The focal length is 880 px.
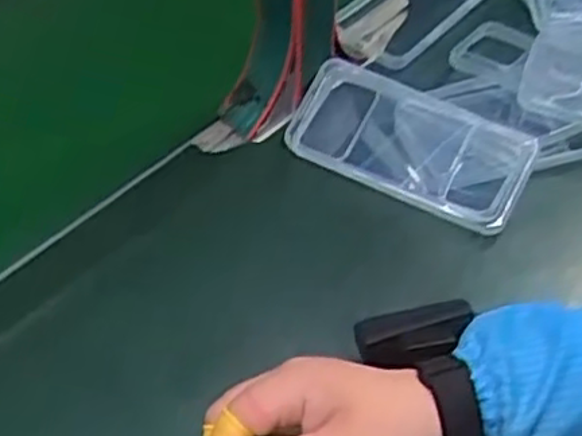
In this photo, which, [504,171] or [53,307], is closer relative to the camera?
[53,307]

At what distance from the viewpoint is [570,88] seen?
71.2 cm

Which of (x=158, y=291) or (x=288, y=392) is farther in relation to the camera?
(x=158, y=291)

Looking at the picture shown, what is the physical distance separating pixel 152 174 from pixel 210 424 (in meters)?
0.27

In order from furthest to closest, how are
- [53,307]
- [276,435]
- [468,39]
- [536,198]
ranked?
[468,39]
[536,198]
[53,307]
[276,435]

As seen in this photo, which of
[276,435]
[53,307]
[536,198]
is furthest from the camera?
[536,198]

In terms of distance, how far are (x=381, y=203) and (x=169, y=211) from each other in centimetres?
16.2

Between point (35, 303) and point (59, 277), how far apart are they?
2.6cm

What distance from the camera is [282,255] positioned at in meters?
0.66

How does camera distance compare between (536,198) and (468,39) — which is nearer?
(536,198)

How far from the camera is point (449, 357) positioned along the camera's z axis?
50.4 cm

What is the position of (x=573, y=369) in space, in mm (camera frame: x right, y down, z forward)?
(154, 83, 483)

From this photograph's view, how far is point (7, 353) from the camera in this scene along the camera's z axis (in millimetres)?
583

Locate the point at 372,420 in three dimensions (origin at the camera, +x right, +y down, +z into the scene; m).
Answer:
(0.043, 0.107, 0.457)

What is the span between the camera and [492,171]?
2.225ft

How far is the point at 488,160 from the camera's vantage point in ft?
2.23

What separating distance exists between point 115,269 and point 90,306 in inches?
1.34

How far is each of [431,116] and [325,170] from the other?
0.10 metres

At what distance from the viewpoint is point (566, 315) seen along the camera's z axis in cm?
51.8

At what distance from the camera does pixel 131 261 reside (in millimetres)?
641

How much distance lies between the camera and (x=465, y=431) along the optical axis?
1.560 ft

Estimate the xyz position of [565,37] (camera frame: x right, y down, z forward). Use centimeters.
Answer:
(21.8, -14.3, 72.2)

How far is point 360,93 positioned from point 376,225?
118mm
